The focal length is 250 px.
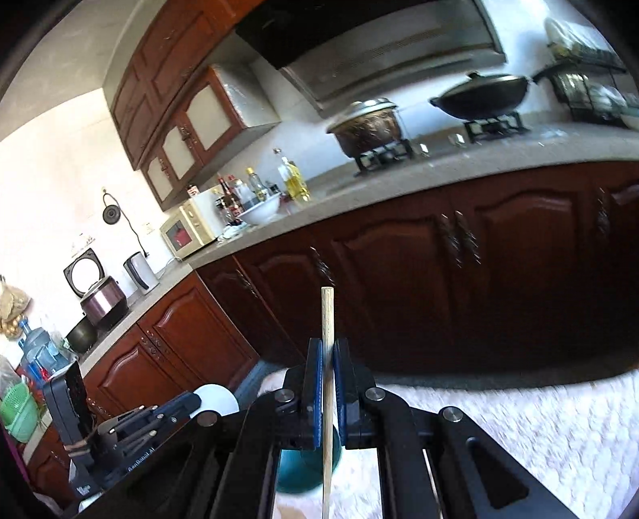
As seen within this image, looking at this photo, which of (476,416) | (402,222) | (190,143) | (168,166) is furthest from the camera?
(168,166)

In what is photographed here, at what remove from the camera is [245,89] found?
0.973 metres

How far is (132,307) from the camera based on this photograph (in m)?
0.982

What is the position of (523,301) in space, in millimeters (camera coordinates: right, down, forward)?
(568, 102, 511)

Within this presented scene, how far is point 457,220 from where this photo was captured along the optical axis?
520 mm

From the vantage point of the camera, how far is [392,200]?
57.3 centimetres

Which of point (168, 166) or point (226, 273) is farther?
point (168, 166)

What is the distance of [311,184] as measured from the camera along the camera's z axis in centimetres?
123.1

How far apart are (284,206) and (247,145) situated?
606mm

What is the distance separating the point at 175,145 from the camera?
117.1cm

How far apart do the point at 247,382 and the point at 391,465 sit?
1.509m

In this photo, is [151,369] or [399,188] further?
[151,369]

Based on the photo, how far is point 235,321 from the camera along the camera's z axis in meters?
1.296

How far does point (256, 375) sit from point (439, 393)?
133.4 cm

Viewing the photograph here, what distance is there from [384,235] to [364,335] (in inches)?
16.58

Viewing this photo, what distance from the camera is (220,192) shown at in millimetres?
1258

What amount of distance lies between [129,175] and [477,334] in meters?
2.219

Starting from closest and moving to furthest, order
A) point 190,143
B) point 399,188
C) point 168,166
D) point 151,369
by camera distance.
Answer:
point 399,188, point 151,369, point 190,143, point 168,166

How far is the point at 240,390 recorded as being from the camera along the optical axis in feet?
4.138

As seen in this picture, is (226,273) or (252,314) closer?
(226,273)

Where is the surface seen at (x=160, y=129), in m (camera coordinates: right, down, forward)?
(-0.956, -0.816, 1.129)

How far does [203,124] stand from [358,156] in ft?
2.710

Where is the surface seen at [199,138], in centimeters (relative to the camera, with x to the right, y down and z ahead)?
(-62.2, -64.6, 107.9)
